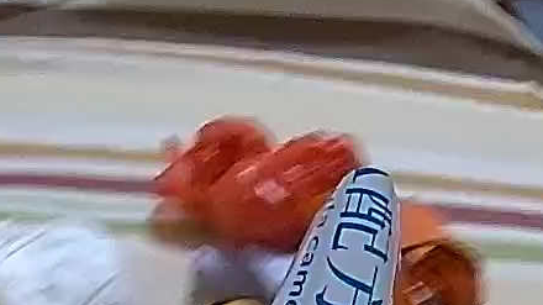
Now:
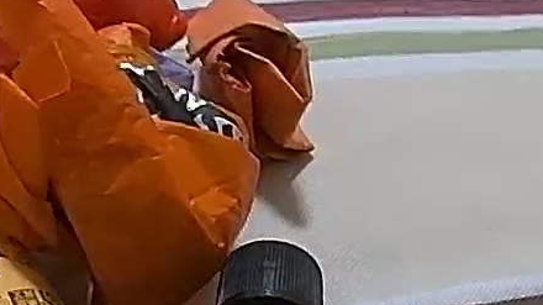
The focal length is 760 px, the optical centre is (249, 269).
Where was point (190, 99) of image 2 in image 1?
[418, 296]
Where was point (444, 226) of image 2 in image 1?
out of view
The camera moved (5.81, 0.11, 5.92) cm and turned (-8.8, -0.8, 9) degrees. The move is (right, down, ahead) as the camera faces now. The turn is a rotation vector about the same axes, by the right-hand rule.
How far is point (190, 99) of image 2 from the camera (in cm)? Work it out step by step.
Match in image 1: (418, 296)
Lens distortion: small
Without the rotation = (418, 296) rotated by (8.8, 0.8, -9) degrees = (424, 151)
Shift in x = 424 - 190 = 234 px
Pixels from centre = 424 - 249 = 175 px
Depth = (focal length · move right - pixels from centre · move ahead) / shift = (760 · 5.81 - 175 · 5.92) / 234 = (4415.6 - 1036) / 234 = 3379.6 / 234 = 14.4 cm
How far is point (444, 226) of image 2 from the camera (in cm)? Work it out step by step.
Match in image 1: out of view, so can't triangulate
Depth ≈ 16.8 cm
